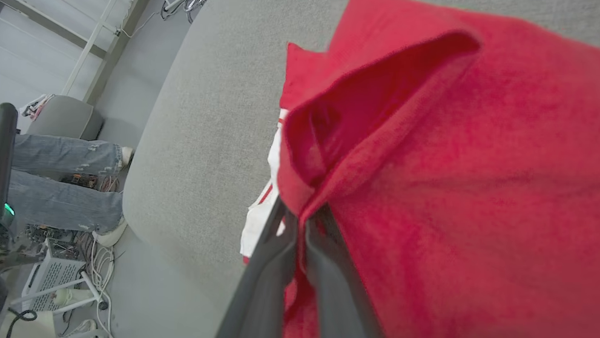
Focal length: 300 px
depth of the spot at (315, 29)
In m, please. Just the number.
0.30
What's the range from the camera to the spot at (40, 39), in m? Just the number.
2.37
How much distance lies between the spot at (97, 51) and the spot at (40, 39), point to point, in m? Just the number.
0.45
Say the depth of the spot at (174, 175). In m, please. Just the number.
0.40
